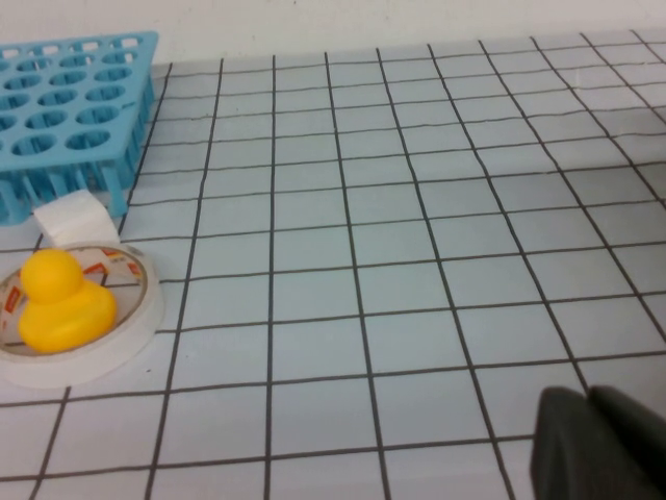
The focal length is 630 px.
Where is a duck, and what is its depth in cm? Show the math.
Pixel: (68, 313)
Edges: (67, 252), (67, 350)
Apparent size = 350 - 252 = 98 px
Physical size ≈ 4.8 cm
Distance = focal length · physical size / apparent size = 630 · 4.8 / 98 = 30.9 cm
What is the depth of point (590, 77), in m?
0.511
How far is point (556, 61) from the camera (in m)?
0.535
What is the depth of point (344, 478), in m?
0.255
